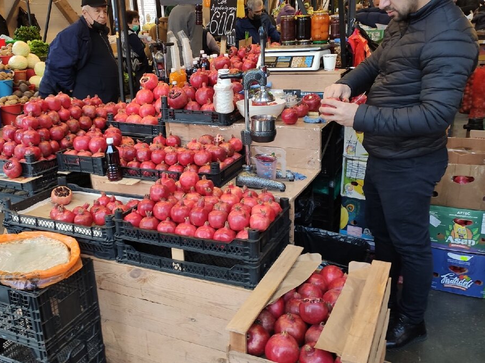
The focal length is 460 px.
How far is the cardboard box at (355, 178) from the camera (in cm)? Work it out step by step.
Endpoints: (354, 156), (352, 198)
True span ≈ 31.3 cm
Apparent span = √((354 − 352)² + (198 − 156)²) = 42 px
Depth = focal length × true span / apparent span = 460 × 31.3 / 42 = 342.8 cm
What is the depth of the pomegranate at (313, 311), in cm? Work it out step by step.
Endpoints: (298, 311), (328, 311)
True span ≈ 10.9 cm
Apparent span = 328 − 298 = 30 px
Depth = focal length × true span / apparent span = 460 × 10.9 / 30 = 167.1 cm
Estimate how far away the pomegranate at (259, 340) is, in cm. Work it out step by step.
Endpoints: (258, 323), (258, 356)
True span ≈ 11.5 cm
Apparent span = 356 − 323 = 33 px
Depth = focal length × true span / apparent span = 460 × 11.5 / 33 = 160.3 cm
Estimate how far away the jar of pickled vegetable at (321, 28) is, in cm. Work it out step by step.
Endpoints: (320, 10), (320, 42)
True span ≈ 27.4 cm
Apparent span = 42 − 10 = 32 px
Depth = focal length × true span / apparent span = 460 × 27.4 / 32 = 393.9 cm
